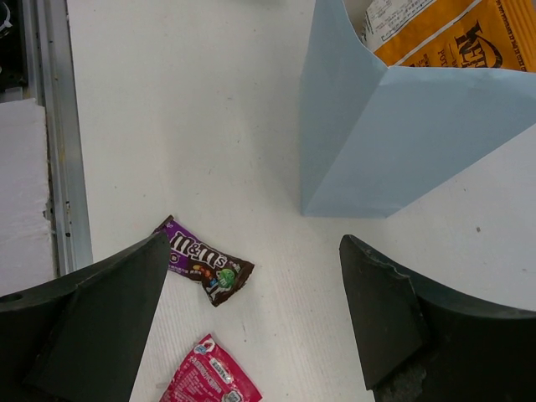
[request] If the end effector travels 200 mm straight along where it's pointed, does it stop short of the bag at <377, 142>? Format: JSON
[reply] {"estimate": false}
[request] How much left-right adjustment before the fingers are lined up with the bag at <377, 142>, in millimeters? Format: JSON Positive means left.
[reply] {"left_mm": -83}
